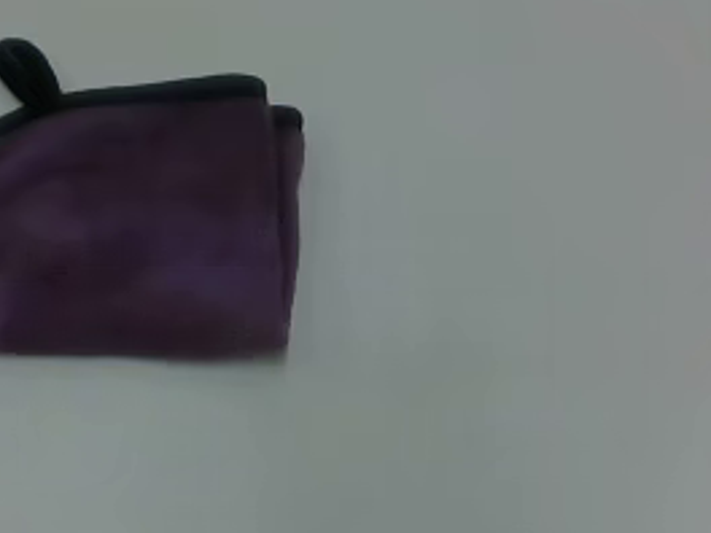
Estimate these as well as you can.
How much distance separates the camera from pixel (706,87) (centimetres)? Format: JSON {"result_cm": 65.8}
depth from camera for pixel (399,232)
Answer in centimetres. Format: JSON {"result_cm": 60.0}
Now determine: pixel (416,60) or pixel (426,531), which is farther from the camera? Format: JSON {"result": "pixel (416,60)"}
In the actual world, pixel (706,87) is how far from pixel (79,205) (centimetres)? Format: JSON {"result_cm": 24.9}
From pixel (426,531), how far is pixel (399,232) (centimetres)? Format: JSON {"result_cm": 12.1}
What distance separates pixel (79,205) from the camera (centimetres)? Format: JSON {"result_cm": 57.4}
